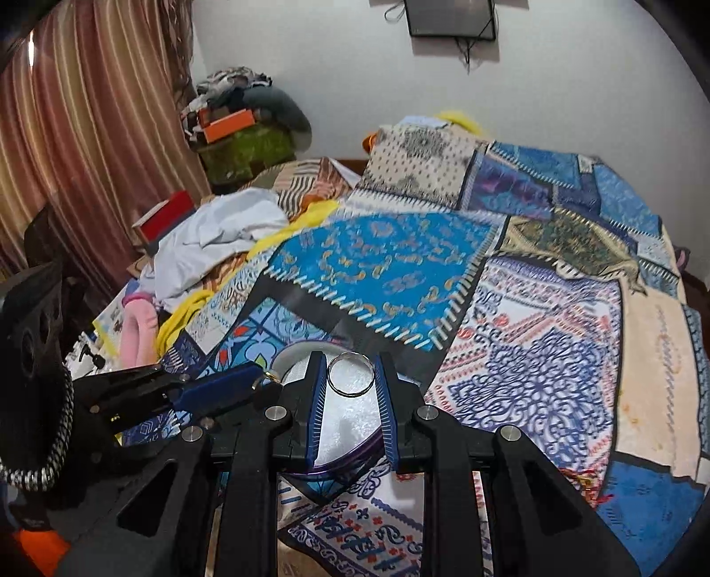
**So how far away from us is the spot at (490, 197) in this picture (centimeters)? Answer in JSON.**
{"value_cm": 48.9}

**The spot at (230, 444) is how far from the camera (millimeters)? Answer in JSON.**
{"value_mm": 68}

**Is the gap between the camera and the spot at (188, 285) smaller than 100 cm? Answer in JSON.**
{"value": true}

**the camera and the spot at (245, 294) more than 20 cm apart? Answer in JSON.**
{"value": true}

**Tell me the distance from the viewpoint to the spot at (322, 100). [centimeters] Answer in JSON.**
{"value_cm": 132.1}

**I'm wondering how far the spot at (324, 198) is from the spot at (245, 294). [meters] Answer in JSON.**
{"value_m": 0.681}

